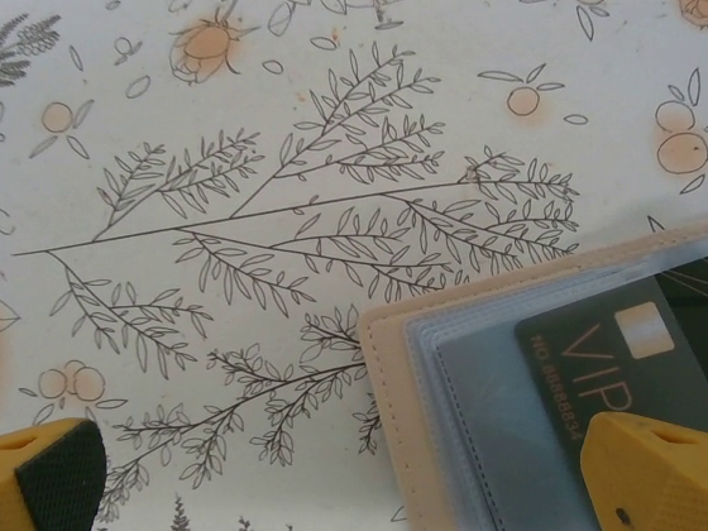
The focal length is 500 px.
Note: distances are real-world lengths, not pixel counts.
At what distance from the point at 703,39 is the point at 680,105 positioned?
19 mm

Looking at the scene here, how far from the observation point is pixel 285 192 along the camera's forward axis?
13.6 cm

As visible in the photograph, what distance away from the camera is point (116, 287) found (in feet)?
0.45

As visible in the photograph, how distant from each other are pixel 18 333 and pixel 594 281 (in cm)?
15.7

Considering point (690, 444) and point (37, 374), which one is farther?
point (37, 374)

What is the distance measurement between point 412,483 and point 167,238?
92 millimetres

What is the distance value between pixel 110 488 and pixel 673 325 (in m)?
0.15

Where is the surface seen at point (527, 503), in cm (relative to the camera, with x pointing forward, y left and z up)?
(12.5, -4.3, -5.8)

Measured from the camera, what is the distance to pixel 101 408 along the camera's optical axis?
13.3 centimetres

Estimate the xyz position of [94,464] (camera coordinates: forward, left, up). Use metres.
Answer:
(0.090, 0.048, -0.037)

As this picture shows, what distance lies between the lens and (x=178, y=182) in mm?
137

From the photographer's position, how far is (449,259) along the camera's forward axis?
0.436ft

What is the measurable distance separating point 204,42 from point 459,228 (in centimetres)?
9.0

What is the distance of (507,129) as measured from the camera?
13.5 cm

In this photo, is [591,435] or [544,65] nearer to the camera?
[591,435]

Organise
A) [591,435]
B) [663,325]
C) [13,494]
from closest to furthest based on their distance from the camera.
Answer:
[13,494]
[591,435]
[663,325]

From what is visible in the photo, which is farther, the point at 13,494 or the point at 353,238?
the point at 353,238

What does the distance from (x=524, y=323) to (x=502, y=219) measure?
1.08 inches

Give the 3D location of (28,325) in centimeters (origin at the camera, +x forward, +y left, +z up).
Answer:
(13.6, 9.2, -1.7)

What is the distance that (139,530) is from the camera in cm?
13.0

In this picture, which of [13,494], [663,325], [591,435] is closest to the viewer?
[13,494]

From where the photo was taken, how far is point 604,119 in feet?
0.44

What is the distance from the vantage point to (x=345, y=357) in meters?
0.13
